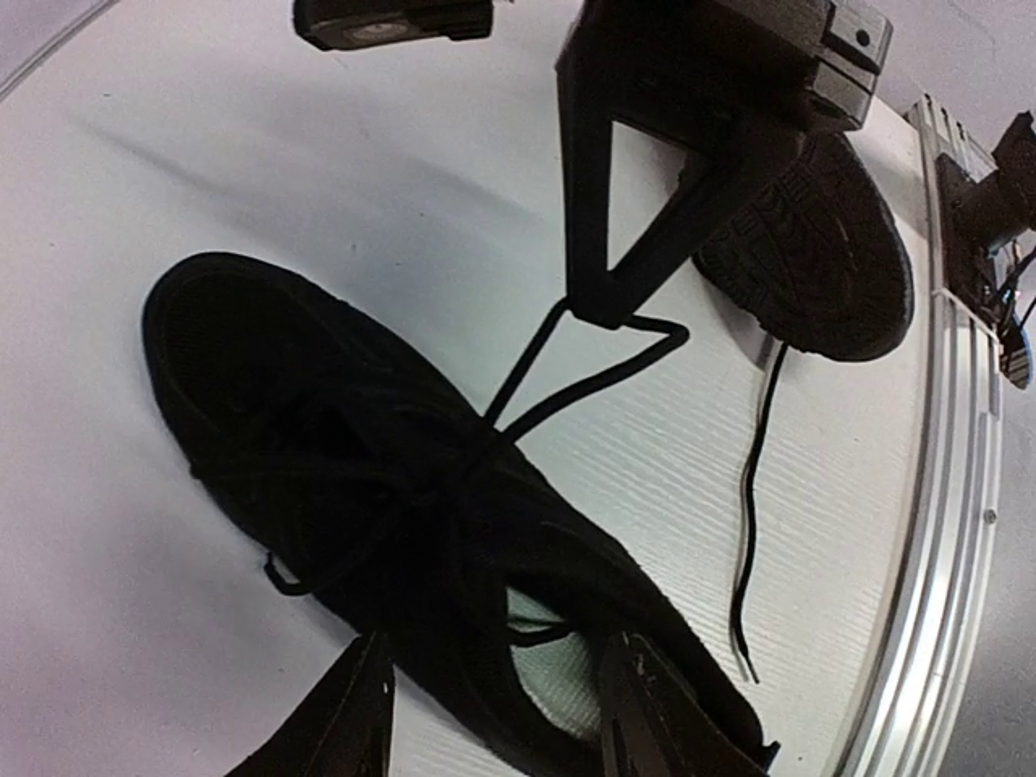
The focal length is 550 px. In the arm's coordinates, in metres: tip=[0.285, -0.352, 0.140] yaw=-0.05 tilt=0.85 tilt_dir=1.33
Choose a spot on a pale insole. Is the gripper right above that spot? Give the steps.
Pale insole: at (559, 680)
Where the gripper would land: (439, 619)
Gap right in the image ≈ 0.053 m
Gap up in the image ≈ -0.028 m
Image right, in the arm's axes = (cos(yaw), sin(yaw)) = (cos(-0.05), sin(-0.05)) = (0.999, -0.050)
Image up, in the arm's axes = (-sin(yaw), cos(yaw)) = (0.050, 0.999)
Move = gap right × image right + gap up × image up = 0.053 × (0.999, -0.050) + (-0.028) × (0.050, 0.999) = (0.052, -0.031) m
Target = tip + move = (0.285, -0.352) + (0.052, -0.031) = (0.337, -0.383) m
Length of the move = √(0.052² + (-0.031)²) = 0.061 m
Lined up (within 0.02 m)? 0.061 ≥ 0.02, so no
